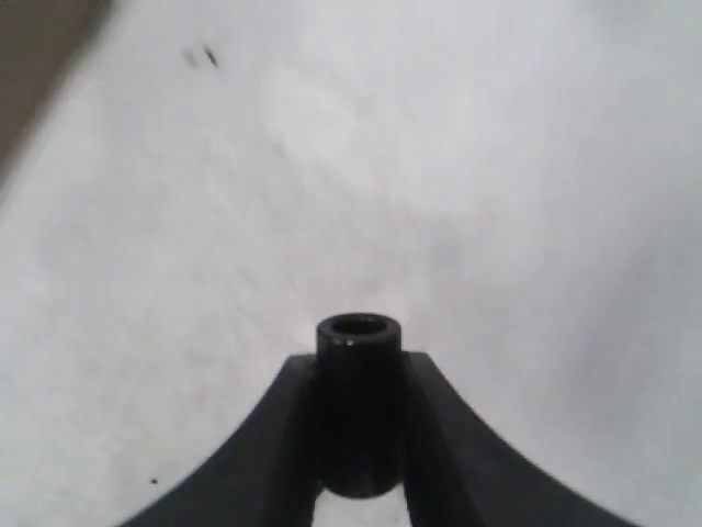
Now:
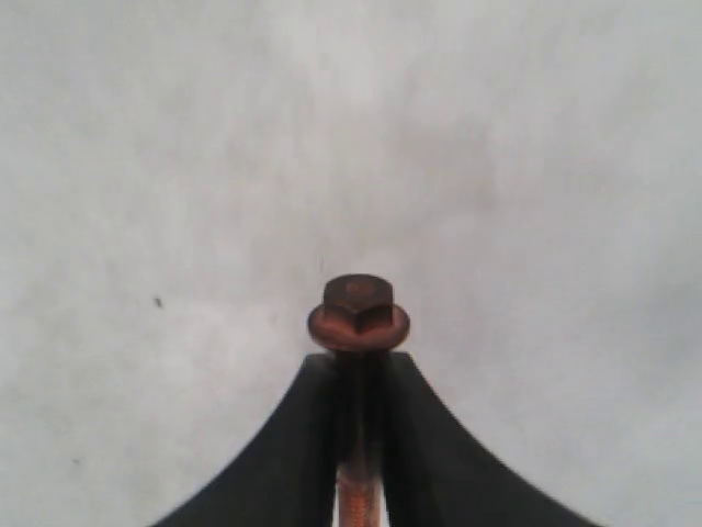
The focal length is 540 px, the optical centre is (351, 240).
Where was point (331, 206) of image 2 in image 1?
[252, 355]
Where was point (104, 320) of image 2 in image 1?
[74, 495]
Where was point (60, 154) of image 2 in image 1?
[27, 363]
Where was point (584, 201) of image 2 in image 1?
[462, 303]
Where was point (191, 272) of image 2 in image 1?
[142, 438]
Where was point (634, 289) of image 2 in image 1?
[526, 367]
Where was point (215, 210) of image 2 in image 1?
[156, 380]
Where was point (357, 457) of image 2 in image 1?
moved
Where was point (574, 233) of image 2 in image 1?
[461, 331]
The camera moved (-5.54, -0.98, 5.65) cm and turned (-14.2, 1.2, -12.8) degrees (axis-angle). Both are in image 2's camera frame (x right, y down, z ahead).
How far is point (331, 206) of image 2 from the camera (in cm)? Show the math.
In image 1: (252, 355)
Lens distortion: small
Corrected for the turn = (252, 355) rotated by (14.2, -1.2, 12.8) degrees = (234, 195)
Shift in x = 234 - 331 = -97 px
Pixels from centre = 234 - 351 = -117 px
Depth = (focal length × move right - pixels from centre × move ahead) / shift = (540 × (-5.54) - (-117) × 5.65) / (-97) = (-2991.6 - (-661.05)) / (-97) = -2330.55 / (-97) = 24.0 cm
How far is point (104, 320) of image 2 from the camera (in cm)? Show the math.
In image 1: (74, 495)
Lens distortion: small
Corrected for the turn = (74, 495) rotated by (14.2, -1.2, 12.8) degrees = (46, 286)
Shift in x = 46 - 104 = -58 px
Pixels from centre = 46 - 351 = -305 px
Depth = (focal length × move right - pixels from centre × move ahead) / shift = (540 × (-5.54) - (-305) × 5.65) / (-58) = (-2991.6 - (-1723.25)) / (-58) = -1268.35 / (-58) = 21.9 cm
